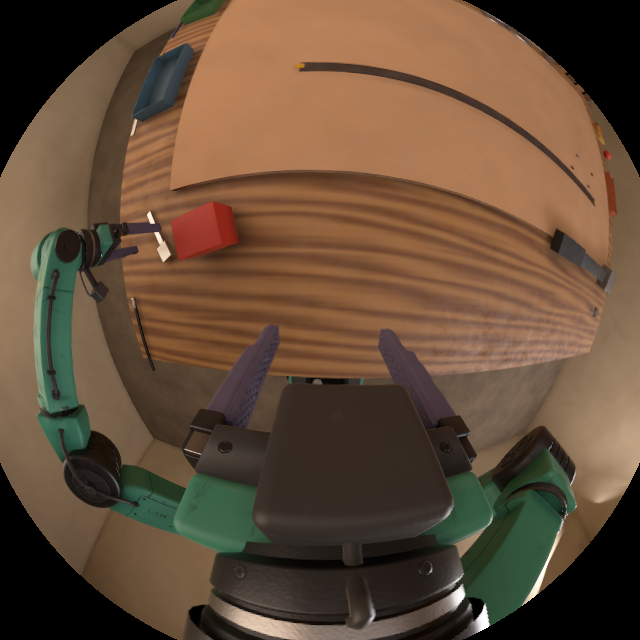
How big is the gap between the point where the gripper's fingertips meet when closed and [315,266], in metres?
0.26

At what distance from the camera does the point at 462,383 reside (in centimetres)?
139.4

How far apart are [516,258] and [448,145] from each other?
335mm

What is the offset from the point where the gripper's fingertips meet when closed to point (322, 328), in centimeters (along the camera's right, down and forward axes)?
(-0.2, 0.5, 28.2)

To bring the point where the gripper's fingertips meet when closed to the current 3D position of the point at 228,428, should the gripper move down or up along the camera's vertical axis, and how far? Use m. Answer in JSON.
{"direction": "down", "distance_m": 0.021}

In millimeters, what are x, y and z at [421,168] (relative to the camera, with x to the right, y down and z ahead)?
(198, -295, 304)

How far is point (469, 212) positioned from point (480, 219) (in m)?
0.04

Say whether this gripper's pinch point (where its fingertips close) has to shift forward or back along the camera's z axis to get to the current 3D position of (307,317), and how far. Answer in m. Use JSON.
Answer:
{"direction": "forward", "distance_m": 0.273}

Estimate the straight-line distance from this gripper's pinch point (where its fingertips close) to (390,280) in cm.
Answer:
29.2

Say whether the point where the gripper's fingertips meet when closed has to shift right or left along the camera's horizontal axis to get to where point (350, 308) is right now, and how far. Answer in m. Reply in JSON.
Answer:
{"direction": "right", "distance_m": 0.055}

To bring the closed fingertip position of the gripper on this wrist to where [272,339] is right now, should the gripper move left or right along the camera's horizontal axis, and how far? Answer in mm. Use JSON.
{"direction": "left", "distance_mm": 41}

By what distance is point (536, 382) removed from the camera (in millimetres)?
1449

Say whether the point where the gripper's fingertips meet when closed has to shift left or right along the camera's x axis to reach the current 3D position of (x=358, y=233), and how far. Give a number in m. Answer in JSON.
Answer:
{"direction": "right", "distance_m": 0.066}

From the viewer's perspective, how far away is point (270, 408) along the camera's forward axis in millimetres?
1487

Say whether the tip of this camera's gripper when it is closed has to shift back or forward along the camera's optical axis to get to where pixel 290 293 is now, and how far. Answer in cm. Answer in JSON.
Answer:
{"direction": "forward", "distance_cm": 25.5}

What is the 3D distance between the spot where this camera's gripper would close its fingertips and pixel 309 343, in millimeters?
300

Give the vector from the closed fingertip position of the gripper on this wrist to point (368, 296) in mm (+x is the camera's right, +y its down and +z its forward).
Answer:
(91, -61, 254)

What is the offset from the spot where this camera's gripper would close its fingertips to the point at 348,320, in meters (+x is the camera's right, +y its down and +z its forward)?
(0.052, -0.012, 0.274)

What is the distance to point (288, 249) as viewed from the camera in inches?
15.38

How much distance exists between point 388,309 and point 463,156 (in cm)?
39.7
